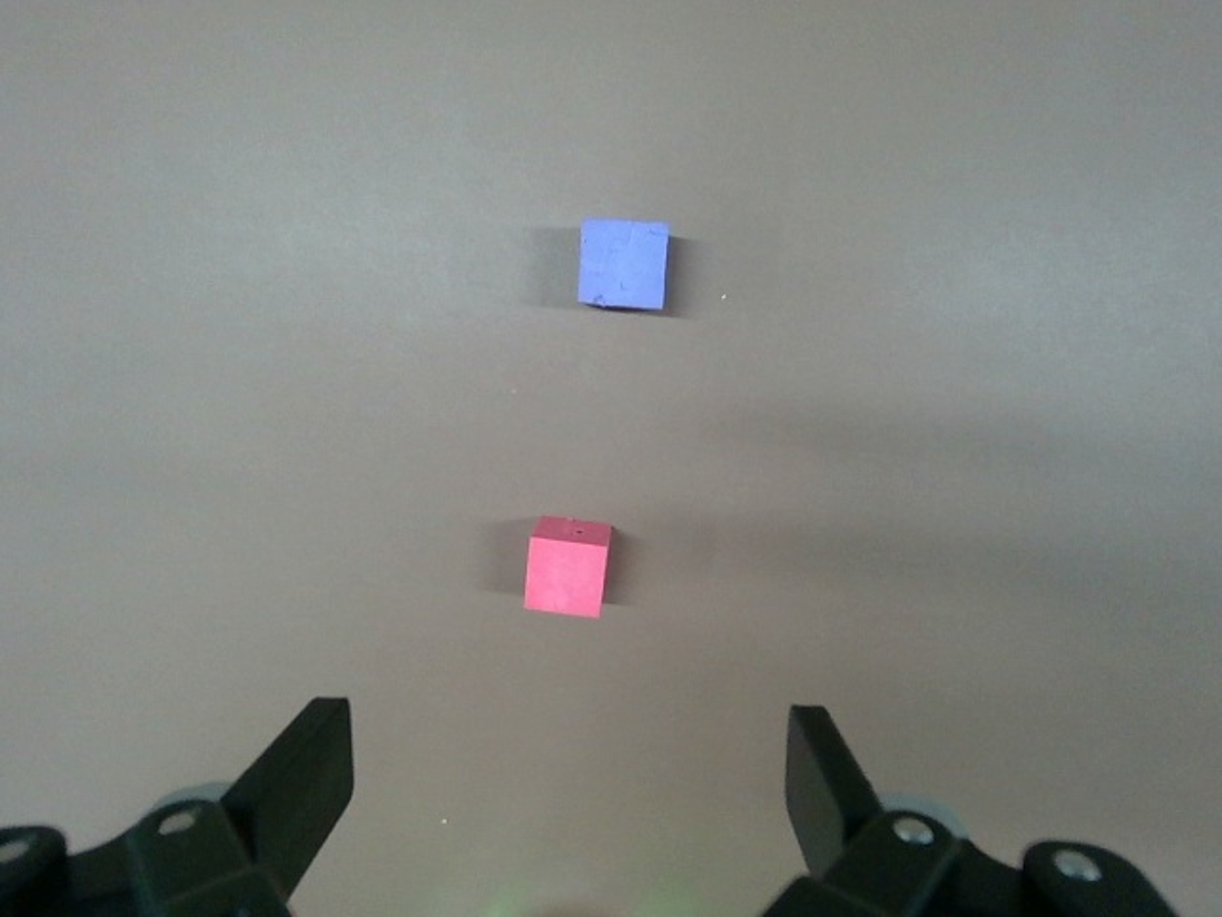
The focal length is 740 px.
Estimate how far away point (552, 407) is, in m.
0.605
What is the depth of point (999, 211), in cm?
56.5
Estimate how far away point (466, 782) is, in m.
0.675
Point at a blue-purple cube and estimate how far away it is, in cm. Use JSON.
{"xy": [621, 276], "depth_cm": 52.5}
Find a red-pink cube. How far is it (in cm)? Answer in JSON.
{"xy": [566, 562], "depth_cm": 57.0}
